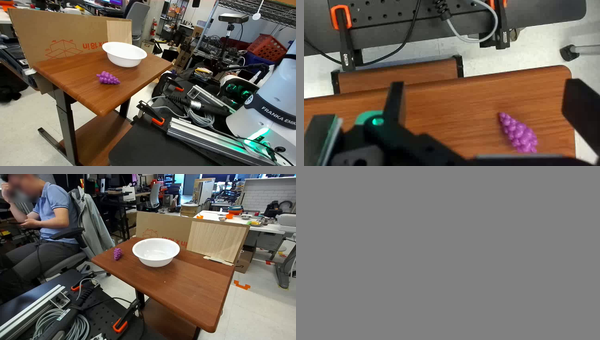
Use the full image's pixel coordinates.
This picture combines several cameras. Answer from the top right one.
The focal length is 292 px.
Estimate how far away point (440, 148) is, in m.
0.09
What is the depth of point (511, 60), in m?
1.41
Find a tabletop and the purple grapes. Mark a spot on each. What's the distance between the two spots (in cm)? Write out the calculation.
Tabletop: at (451, 109), depth ≈ 48.7 cm
Purple grapes: at (518, 133), depth ≈ 48.5 cm
Offset across the image ≈ 11.8 cm
Depth offset = 48.7 - 48.5 = 0.2 cm
Straight-line distance = sqrt(offset across the image^2 + depth offset^2) = sqrt(11.8^2 + 0.2^2) = 11.8 cm
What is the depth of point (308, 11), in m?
0.49
